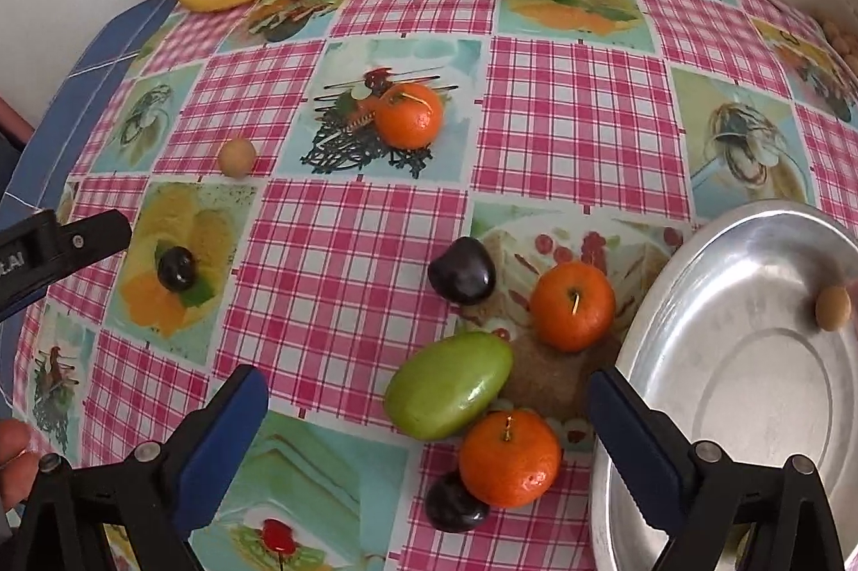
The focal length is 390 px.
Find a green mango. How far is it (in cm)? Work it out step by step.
Position in the image: (448, 383)
Edges: (396, 428), (502, 338)
Apparent span = √((502 − 396)² + (428 − 338)²) = 139 px
Real span ≈ 5.5 cm
Depth = focal length × real span / apparent span = 390 × 5.5 / 139 = 15.4 cm
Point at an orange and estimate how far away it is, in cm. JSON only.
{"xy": [509, 458], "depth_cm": 12.6}
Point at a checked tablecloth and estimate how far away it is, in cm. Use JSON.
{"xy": [362, 228], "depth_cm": 20.3}
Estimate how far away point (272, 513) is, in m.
0.158
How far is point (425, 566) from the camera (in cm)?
14.1
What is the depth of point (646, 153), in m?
0.192
